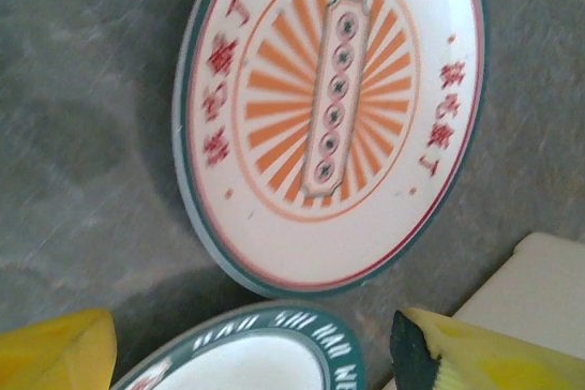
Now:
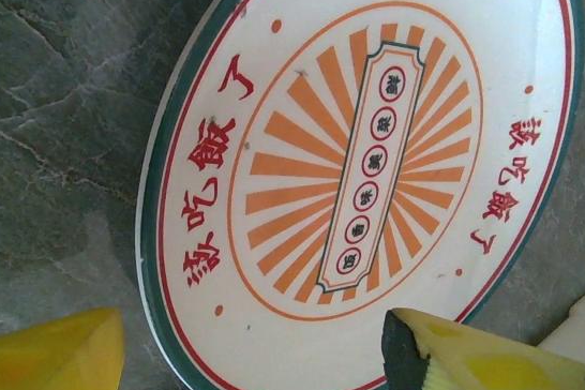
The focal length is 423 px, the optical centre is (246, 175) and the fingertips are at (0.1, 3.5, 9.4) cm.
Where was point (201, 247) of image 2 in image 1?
[216, 137]
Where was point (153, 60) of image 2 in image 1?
out of view
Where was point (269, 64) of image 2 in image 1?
[259, 1]
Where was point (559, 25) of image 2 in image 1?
out of view
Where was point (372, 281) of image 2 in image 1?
[343, 192]
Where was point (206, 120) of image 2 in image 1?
[218, 36]
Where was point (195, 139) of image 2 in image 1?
[211, 49]
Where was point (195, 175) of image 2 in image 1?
[211, 77]
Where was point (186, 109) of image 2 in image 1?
[207, 23]
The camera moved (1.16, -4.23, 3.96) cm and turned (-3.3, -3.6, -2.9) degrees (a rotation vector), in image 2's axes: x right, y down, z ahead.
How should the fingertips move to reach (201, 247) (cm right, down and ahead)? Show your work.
Same point in image 1: (216, 137)
Lens distortion: small
Without the rotation = (216, 137) rotated by (3.3, 3.6, 2.9) degrees = (245, 112)
Parallax in y = 112 - 247 = -135 px
Pixels from centre = 112 - 175 = -63 px
Depth = (focal length * move down - pixels from centre * move ahead) / parallax = (423 * (-4.23) - (-63) * 3.96) / (-135) = (-1789.29 - (-249.48)) / (-135) = -1539.81 / (-135) = 11.4 cm
Right of the camera = (x - centre x) * depth / focal length = (201 - 246) * 11.4 / 423 = -1.2 cm
Down from the camera = (y - centre y) * depth / focal length = (247 - 175) * 11.4 / 423 = 1.9 cm
Offset = (right, down, depth) - fingertips = (-1.2, 1.9, 11.4) - (0.1, 3.5, 9.4) = (-1.3, -1.6, 2.0) cm
Between the fingers? no
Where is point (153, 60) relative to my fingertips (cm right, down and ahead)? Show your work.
Same point in image 1: out of view, so can't triangulate
Estimated depth ≈ 10.0 cm
Right of the camera = (x - centre x) * depth / focal length = (153 - 246) * 10.0 / 423 = -2.2 cm
Down from the camera = (y - centre y) * depth / focal length = (60 - 175) * 10.0 / 423 = -2.7 cm
Offset = (right, down, depth) - fingertips = (-2.2, -2.7, 10.0) - (0.1, 3.5, 9.4) = (-2.3, -6.2, 0.6) cm
Between the fingers? no
